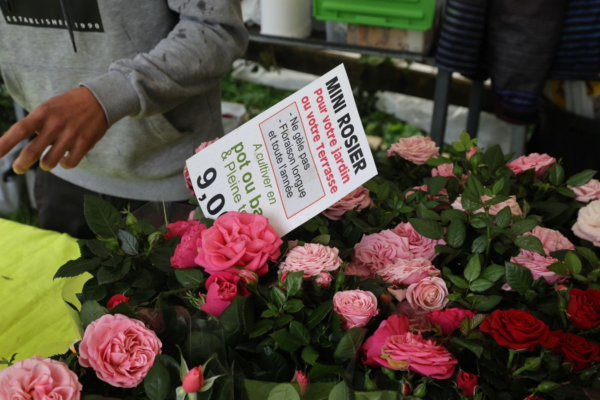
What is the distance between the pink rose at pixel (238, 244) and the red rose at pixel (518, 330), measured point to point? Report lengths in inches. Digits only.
8.9
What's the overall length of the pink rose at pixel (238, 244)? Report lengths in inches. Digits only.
2.6
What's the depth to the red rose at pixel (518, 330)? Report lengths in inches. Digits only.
24.2
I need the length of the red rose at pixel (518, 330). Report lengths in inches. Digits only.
2.3
